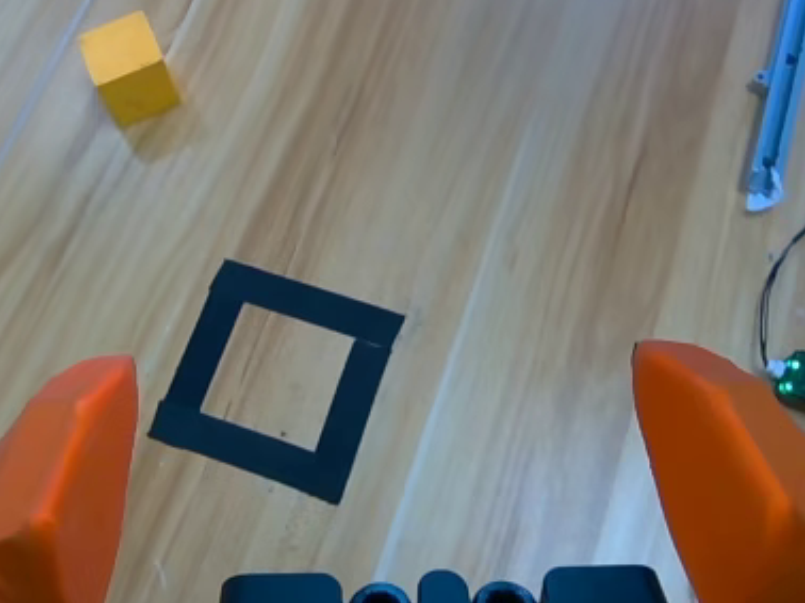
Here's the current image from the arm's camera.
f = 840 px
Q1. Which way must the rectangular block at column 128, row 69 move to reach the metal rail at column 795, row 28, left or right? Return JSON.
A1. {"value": "right"}

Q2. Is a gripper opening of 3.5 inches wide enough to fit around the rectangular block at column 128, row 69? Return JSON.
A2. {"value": true}

